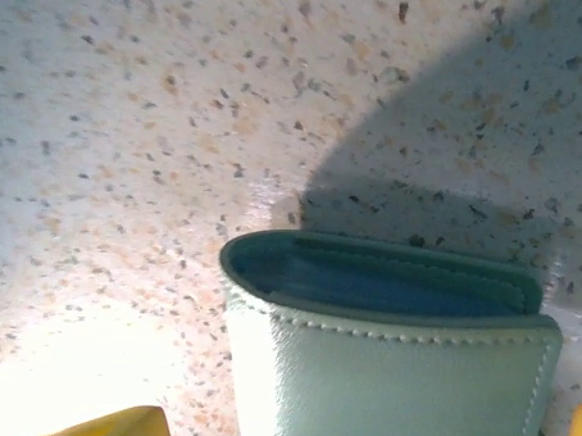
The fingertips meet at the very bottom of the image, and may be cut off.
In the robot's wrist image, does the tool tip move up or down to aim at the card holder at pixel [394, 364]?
up
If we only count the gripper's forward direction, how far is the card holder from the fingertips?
approximately 7 mm
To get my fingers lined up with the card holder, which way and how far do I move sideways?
right by 5 mm
